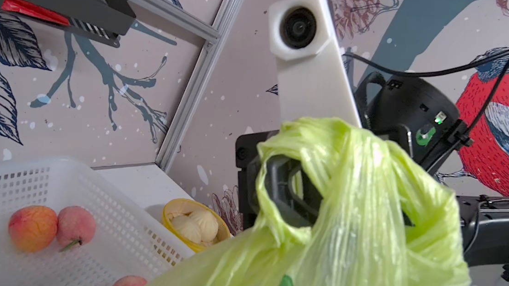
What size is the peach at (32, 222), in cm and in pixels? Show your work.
True size ~ 6.6 cm
Endpoints: (32, 206), (32, 252)
Size in pixels = 252 - 206 = 46 px
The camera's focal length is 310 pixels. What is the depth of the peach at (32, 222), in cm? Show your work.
Distance = focal length * true size / size in pixels = 310 * 6.6 / 46 = 44.5 cm
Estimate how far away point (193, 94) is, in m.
0.970
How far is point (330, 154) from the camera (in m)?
0.116
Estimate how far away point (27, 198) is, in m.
0.529
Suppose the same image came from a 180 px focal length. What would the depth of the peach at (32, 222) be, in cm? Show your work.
Distance = focal length * true size / size in pixels = 180 * 6.6 / 46 = 25.8 cm
